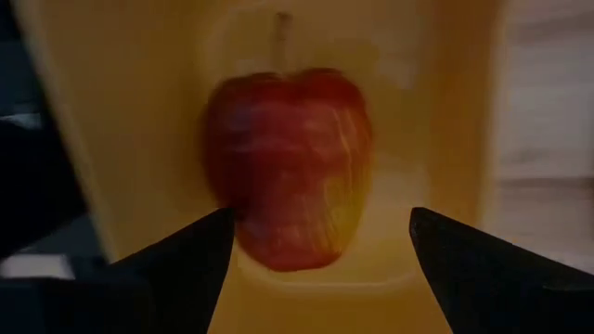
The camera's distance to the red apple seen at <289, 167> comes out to 99 mm.
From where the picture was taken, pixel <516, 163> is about 153 mm away.
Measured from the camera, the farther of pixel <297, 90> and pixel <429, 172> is pixel <429, 172>.
